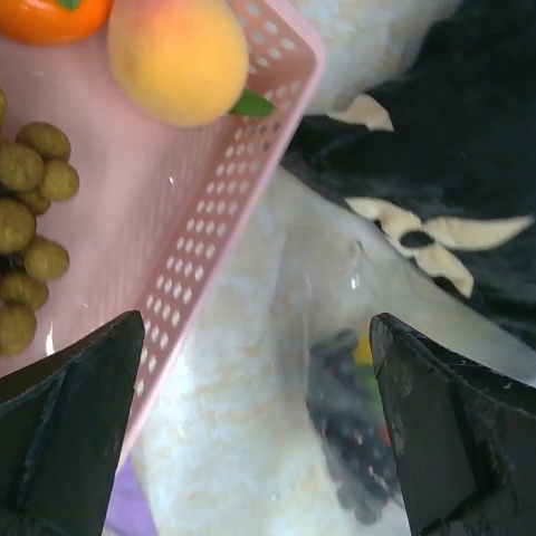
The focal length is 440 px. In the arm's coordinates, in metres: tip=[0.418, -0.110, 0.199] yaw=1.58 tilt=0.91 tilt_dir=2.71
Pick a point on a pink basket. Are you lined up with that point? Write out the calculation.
Pink basket: at (168, 198)
Going straight down, the gripper lands at: (135, 279)
Offset right in the image ≈ 0.025 m
Offset up in the image ≈ 0.058 m
Image right, in the arm's axes = (cos(yaw), sin(yaw)) = (cos(1.58), sin(1.58)) = (-0.009, 1.000)
Image up, in the arm's axes = (-sin(yaw), cos(yaw)) = (-1.000, -0.009)
Move = offset right × image right + offset up × image up = 0.025 × (-0.009, 1.000) + 0.058 × (-1.000, -0.009) = (-0.058, 0.024) m
New position = tip + move = (0.418, -0.110) + (-0.058, 0.024) = (0.360, -0.086) m
Distance to move = √((-0.058)² + 0.024²) = 0.063 m
Lined up (within 0.02 m)? 0.063 ≥ 0.02, so no
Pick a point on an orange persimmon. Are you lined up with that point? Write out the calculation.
Orange persimmon: at (41, 22)
Going straight down, the gripper lands at: (135, 279)
Offset right in the image ≈ -0.058 m
Offset up in the image ≈ 0.139 m
Image right, in the arm's axes = (cos(yaw), sin(yaw)) = (cos(1.58), sin(1.58)) = (-0.009, 1.000)
Image up, in the arm's axes = (-sin(yaw), cos(yaw)) = (-1.000, -0.009)
Move = offset right × image right + offset up × image up = -0.058 × (-0.009, 1.000) + 0.139 × (-1.000, -0.009) = (-0.138, -0.059) m
New position = tip + move = (0.418, -0.110) + (-0.138, -0.059) = (0.280, -0.169) m
Distance to move = √((-0.138)² + (-0.059)²) = 0.150 m
Lined up (within 0.02 m)? 0.150 ≥ 0.02, so no
